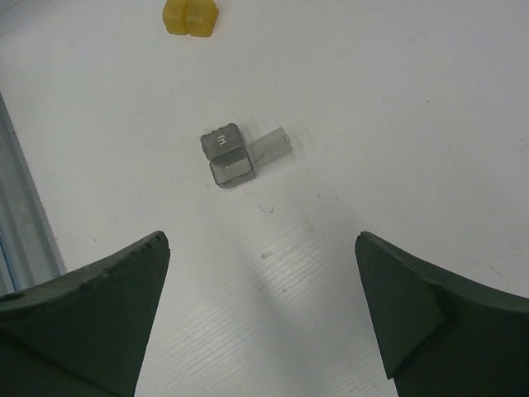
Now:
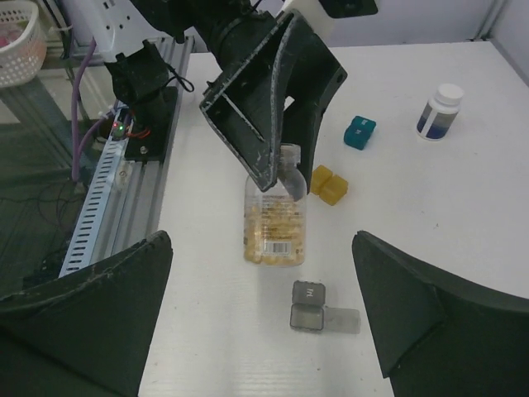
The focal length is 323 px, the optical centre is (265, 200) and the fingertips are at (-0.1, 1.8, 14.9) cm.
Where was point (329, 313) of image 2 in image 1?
[256, 150]
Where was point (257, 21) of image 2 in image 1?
out of view
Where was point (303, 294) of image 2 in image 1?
[217, 145]
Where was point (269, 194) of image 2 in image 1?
out of view
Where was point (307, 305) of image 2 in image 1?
[227, 154]
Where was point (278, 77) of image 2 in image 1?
out of view
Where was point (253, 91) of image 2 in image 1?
out of view
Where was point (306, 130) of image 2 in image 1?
out of view
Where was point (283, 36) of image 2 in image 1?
out of view
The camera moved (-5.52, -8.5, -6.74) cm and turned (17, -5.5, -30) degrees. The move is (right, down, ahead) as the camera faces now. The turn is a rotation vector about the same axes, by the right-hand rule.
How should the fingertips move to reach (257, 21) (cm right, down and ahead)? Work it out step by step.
Same point in image 1: out of view, so can't triangulate
Depth by eye ≈ 27.0 cm
Right of the camera = (x − centre x) × depth / focal length = (257 − 265) × 27.0 / 323 = -0.7 cm
Down from the camera = (y − centre y) × depth / focal length = (21 − 200) × 27.0 / 323 = -15.0 cm
Offset = (right, down, depth) − fingertips = (-0.7, -15.0, 27.0) − (-0.1, 1.8, 14.9) = (-0.6, -16.8, 12.1) cm
Between the fingers? no
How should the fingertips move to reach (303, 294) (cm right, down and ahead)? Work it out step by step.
Same point in image 1: (217, 145)
Lens distortion: small
Without the rotation = (217, 145) rotated by (-17, 5.5, 30) degrees = (256, 229)
Disparity in y = 229 − 294 = -65 px
Pixels from centre = 229 − 200 = 29 px
Depth = (focal length × move down − pixels from centre × move ahead) / disparity = (323 × (-8.5) − 29 × (-6.74)) / (-65) = (-2745.5 − (-195.46)) / (-65) = -2550.04 / (-65) = 39.2 cm
Right of the camera = (x − centre x) × depth / focal length = (303 − 265) × 39.2 / 323 = 4.6 cm
Down from the camera = (y − centre y) × depth / focal length = (294 − 200) × 39.2 / 323 = 11.4 cm
Offset = (right, down, depth) − fingertips = (4.6, 11.4, 39.2) − (-0.1, 1.8, 14.9) = (4.7, 9.6, 24.3) cm
Between the fingers? no
